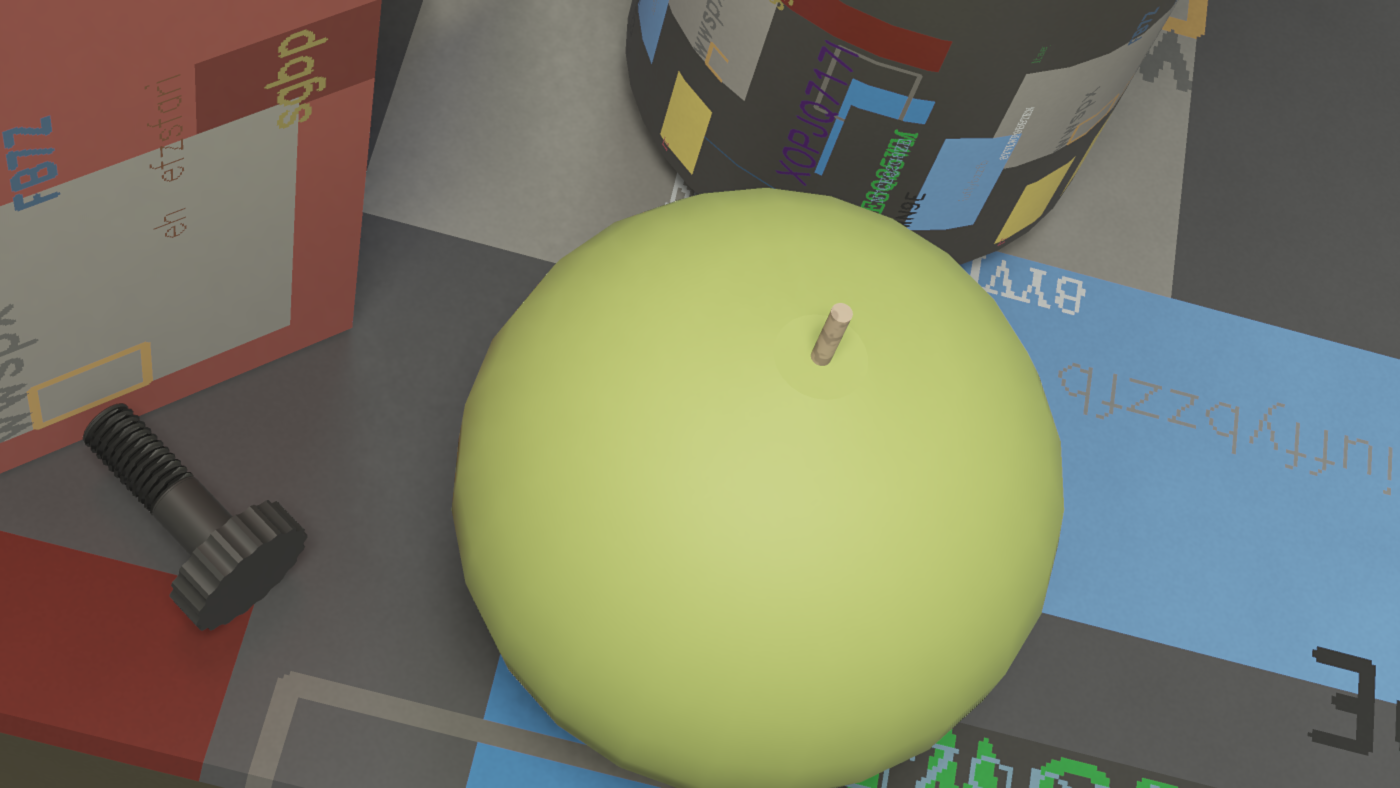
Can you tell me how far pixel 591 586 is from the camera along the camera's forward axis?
254mm

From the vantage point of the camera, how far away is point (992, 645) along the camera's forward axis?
0.869 ft

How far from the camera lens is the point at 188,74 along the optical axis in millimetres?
251

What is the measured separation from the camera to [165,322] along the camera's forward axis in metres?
0.296

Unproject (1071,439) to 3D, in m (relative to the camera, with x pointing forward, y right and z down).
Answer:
(0.342, 0.058, 0.007)

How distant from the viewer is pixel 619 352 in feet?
0.842

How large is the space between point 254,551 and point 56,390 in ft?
0.117

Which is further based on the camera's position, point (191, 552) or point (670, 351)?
point (191, 552)

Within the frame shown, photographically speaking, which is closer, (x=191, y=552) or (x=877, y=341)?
(x=877, y=341)

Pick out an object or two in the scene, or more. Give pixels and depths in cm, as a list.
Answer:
- bolt [198,523]: 29.5 cm

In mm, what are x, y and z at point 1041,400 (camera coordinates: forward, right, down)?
(273, 42, 1)

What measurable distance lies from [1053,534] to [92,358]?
5.06 inches

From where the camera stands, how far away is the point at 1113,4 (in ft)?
0.954

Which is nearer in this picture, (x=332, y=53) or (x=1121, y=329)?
(x=332, y=53)

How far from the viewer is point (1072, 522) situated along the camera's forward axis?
0.335 meters

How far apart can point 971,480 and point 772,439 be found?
0.025m

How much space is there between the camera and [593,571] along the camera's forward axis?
0.253 m

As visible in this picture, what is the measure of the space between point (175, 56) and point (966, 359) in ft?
0.322
